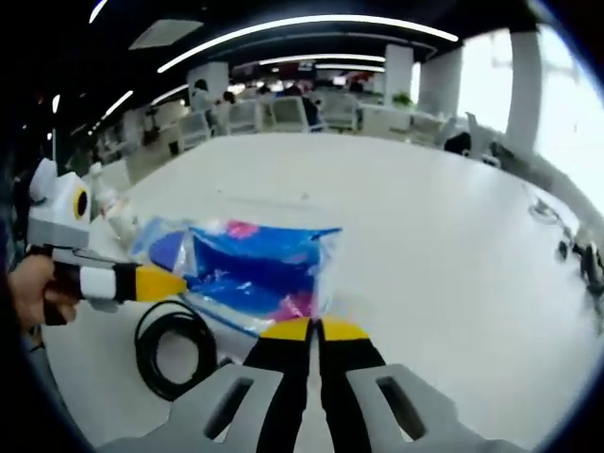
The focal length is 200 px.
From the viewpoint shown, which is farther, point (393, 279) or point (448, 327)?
point (393, 279)

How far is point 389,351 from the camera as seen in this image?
0.515 feet

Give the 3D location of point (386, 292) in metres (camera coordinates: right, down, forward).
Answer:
(0.087, 0.072, 0.212)

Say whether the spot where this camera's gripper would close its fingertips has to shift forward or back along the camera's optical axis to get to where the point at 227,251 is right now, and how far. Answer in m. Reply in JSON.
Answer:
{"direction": "forward", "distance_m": 0.027}

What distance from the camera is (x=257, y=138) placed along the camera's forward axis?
2.614 feet

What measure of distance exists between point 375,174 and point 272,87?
147.33 inches

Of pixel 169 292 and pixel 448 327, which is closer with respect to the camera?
pixel 169 292

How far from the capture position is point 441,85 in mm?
2959

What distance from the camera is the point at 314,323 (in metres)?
0.111

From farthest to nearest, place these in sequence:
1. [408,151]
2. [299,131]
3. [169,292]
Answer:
[299,131] → [408,151] → [169,292]

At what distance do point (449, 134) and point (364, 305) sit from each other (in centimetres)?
213.5

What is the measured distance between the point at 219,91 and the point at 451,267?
5761mm

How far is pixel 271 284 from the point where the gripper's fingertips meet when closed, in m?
0.045

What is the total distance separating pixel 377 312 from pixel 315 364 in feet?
0.277

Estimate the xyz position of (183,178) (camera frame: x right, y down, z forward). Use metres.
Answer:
(-0.388, -0.155, 0.504)

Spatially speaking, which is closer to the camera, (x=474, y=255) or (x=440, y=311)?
(x=440, y=311)

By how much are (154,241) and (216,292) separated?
0.233 meters

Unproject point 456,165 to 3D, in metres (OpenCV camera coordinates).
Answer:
(0.529, -0.235, 0.563)

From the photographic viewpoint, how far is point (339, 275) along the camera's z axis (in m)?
0.235

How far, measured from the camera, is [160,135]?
3.491 meters

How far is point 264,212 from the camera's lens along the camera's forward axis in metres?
0.340

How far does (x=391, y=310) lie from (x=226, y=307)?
6.47 inches

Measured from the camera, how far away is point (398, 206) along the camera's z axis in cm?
34.8

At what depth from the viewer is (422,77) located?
3377 mm

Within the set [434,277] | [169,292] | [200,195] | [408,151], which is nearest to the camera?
[169,292]

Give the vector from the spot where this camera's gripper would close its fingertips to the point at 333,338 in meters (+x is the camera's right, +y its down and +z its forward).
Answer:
(-0.001, -0.005, -0.045)

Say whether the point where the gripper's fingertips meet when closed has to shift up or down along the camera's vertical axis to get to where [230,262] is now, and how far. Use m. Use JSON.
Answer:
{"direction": "up", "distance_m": 0.029}
